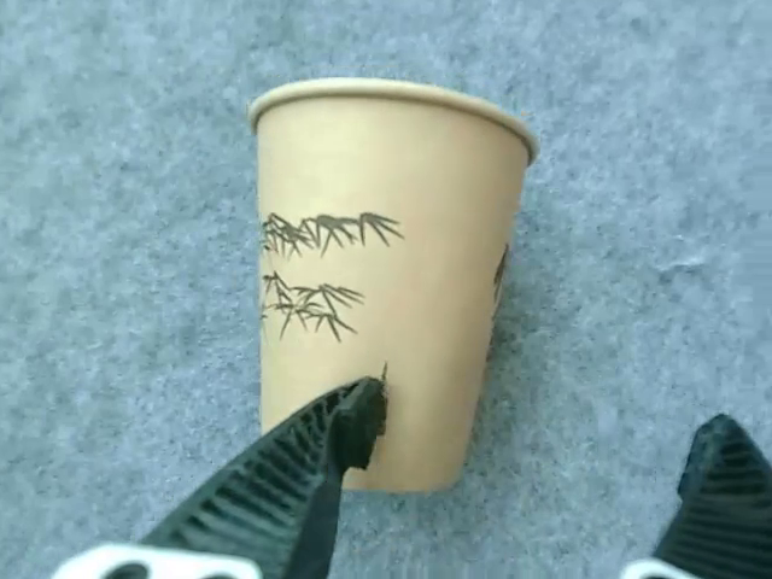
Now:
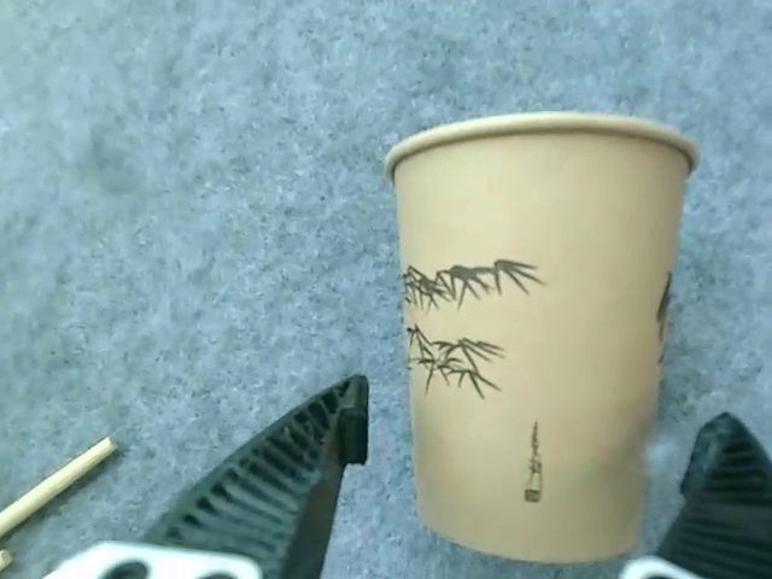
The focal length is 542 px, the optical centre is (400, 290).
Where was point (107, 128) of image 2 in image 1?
out of view
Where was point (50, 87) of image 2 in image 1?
out of view
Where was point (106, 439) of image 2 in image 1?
out of view
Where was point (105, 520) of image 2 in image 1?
out of view
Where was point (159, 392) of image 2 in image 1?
out of view
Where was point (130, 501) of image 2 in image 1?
out of view
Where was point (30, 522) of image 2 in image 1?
out of view
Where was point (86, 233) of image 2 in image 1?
out of view
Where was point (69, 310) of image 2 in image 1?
out of view
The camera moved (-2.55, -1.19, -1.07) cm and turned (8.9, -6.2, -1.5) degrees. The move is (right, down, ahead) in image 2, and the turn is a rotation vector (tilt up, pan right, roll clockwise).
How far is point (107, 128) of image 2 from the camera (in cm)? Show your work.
Same point in image 1: out of view, so can't triangulate
Depth by eye ≈ 18.3 cm
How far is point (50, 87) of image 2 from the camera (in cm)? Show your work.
Same point in image 1: out of view, so can't triangulate
Depth by eye ≈ 18.6 cm
